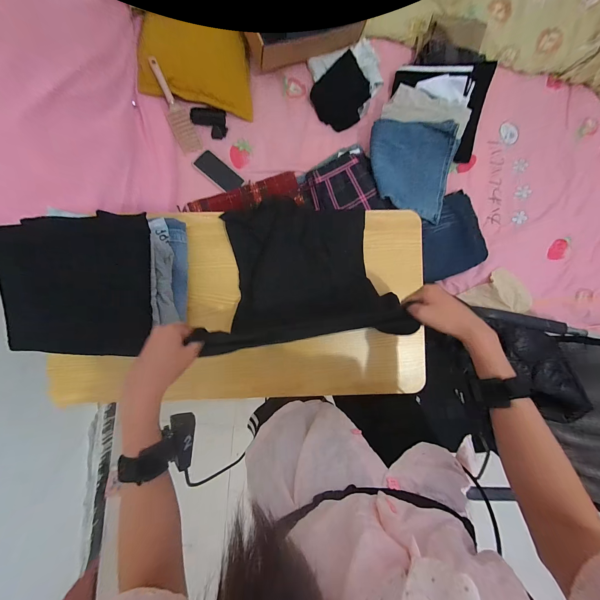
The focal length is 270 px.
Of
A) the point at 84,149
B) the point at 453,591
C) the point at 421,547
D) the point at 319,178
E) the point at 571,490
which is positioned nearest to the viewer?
the point at 453,591

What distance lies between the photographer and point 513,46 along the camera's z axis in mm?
890

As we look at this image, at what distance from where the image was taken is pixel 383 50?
2.968ft

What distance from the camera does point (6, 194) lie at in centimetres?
53.6

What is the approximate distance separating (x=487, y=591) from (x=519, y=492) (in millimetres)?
182

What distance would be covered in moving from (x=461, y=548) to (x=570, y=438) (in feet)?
2.93

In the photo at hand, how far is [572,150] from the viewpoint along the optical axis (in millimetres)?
924

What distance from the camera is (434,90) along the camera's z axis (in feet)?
2.74

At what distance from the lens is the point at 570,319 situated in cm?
93.9

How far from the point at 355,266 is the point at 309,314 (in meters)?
0.15

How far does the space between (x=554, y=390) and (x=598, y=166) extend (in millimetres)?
820

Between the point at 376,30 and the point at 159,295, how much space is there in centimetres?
109.1

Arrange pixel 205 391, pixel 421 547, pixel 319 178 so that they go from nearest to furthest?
pixel 421 547, pixel 205 391, pixel 319 178

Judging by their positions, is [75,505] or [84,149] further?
[75,505]

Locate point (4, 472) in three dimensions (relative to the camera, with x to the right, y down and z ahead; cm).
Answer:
(-85.2, 49.8, 77.1)

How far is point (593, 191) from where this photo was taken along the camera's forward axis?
922 millimetres

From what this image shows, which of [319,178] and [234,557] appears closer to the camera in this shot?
[234,557]

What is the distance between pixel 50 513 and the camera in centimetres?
89.3

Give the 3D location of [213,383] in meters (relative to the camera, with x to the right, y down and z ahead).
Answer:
(-0.184, 0.178, 0.570)

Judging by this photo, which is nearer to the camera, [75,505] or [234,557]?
[234,557]

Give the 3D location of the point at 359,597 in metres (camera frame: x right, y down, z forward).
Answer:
(0.039, 0.196, 0.176)

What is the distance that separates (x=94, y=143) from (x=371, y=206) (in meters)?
0.75

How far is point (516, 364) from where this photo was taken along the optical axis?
0.71m
